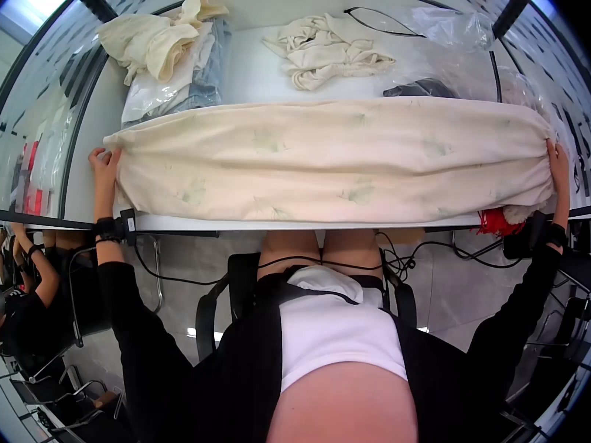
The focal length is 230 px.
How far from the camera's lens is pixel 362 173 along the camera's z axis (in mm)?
353

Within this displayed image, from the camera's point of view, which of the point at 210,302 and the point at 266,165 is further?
the point at 210,302

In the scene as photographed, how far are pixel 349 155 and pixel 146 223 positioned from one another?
1.293 feet

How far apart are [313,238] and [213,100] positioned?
16.11 inches

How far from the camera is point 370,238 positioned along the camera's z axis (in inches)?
22.33

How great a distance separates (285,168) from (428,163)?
9.48 inches

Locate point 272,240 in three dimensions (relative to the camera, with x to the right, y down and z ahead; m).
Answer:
(-0.056, 0.046, 0.558)

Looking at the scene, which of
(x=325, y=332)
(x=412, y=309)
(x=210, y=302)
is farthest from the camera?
(x=210, y=302)

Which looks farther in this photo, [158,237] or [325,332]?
[158,237]

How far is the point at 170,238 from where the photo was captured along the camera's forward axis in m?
1.06

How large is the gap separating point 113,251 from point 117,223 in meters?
0.06

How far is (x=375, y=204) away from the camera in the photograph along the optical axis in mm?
356

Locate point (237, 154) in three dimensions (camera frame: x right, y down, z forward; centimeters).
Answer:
(-9.4, -11.0, 35.2)

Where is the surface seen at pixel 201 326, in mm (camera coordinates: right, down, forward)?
(-205, 237, 437)

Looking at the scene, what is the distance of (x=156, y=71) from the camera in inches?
10.47

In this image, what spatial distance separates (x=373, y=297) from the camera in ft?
1.49

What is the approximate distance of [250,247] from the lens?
1.08 m

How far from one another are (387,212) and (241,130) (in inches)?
10.71

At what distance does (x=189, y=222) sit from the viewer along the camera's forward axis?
39.4cm

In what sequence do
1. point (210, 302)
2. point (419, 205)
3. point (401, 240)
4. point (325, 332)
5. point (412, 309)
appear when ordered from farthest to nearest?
point (401, 240) → point (210, 302) → point (412, 309) → point (419, 205) → point (325, 332)

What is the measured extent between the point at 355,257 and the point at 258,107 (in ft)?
1.35

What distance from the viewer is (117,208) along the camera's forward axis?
345 mm

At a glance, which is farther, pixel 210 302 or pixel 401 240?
pixel 401 240
